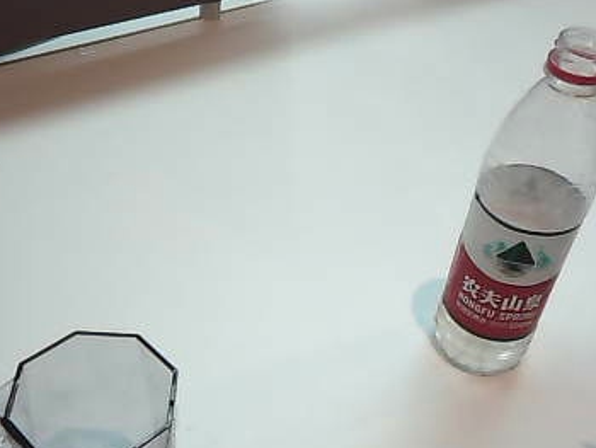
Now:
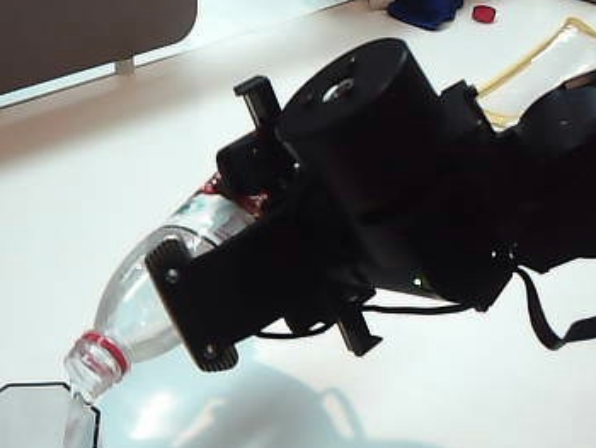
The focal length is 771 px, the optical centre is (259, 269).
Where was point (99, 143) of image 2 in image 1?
[180, 89]
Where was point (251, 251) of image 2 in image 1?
moved
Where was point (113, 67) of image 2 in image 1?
[198, 10]
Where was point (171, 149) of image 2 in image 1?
[257, 98]
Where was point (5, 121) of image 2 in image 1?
[82, 60]
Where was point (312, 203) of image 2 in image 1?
moved
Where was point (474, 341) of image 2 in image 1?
out of view
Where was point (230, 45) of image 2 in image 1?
out of view
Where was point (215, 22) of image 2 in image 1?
out of view
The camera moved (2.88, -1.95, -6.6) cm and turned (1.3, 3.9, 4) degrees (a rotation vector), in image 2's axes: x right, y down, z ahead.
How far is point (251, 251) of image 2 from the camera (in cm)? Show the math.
Match in image 1: it moved, so can't triangulate
Estimated depth ≈ 38.6 cm
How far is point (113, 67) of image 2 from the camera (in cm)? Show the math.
Match in image 1: (198, 10)
Lens distortion: small
With the camera's turn undone = (198, 10) rotated by (-1.3, -3.9, -4) degrees = (128, 34)
Shift in y = 34 − 67 = -33 px
Pixels from centre = 34 − 269 = -235 px
Depth = (focal length × move down − pixels from centre × move ahead) ÷ shift = (771 × (-1.95) − (-235) × (-6.6)) ÷ (-33) = (-1503.45 − 1551) ÷ (-33) = -3054.45 ÷ (-33) = 92.6 cm
